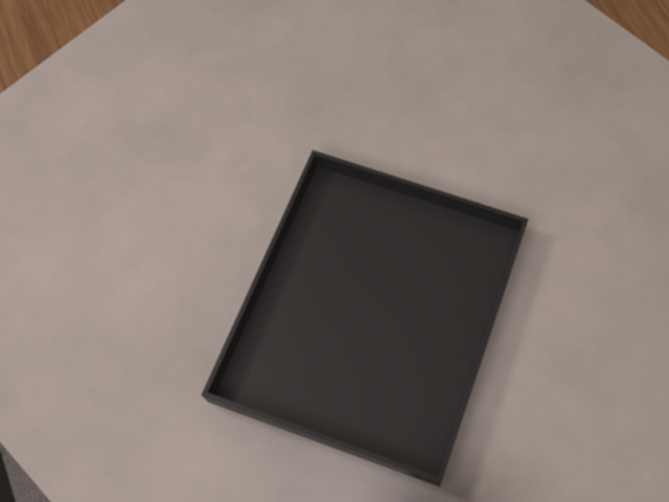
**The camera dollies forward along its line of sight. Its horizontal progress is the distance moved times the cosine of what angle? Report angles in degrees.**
67

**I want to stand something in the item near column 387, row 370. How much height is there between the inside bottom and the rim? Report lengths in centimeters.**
1.5

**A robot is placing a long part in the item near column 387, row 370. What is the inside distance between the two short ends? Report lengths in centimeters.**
15.3

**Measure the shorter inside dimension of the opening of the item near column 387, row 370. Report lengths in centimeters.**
13.0

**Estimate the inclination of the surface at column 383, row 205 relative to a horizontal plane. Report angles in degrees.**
0

